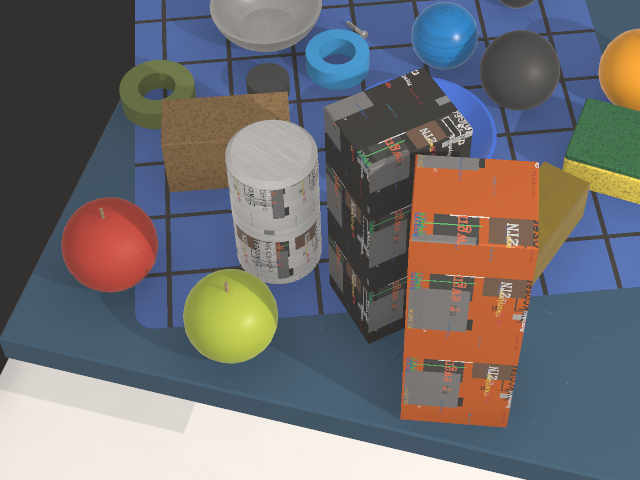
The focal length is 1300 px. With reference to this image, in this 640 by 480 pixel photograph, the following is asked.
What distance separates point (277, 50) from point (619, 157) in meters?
0.312

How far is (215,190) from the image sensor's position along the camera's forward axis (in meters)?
1.058

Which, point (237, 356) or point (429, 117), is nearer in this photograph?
point (429, 117)

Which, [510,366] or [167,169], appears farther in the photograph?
[167,169]

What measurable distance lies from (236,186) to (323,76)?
0.229m

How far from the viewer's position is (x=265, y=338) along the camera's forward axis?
92.8 cm

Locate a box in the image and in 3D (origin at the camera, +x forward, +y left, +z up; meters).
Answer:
(381, 190), at (0.827, -0.039, 0.032)

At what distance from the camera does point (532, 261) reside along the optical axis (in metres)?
0.761

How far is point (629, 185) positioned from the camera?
1.024 metres

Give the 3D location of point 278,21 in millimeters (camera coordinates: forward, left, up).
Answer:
(1171, 37, 197)

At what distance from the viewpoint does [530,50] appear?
105.4cm

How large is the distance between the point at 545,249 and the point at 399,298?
12.3cm

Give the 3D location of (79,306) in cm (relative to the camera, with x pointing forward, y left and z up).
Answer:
(99.3, 18.4, -5.1)

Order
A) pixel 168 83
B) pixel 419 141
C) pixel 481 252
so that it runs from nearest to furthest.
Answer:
pixel 481 252, pixel 419 141, pixel 168 83

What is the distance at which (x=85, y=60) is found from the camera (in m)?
1.799

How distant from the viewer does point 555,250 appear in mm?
1004

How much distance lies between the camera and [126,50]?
1946 mm

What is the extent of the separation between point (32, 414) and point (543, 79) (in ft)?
3.020
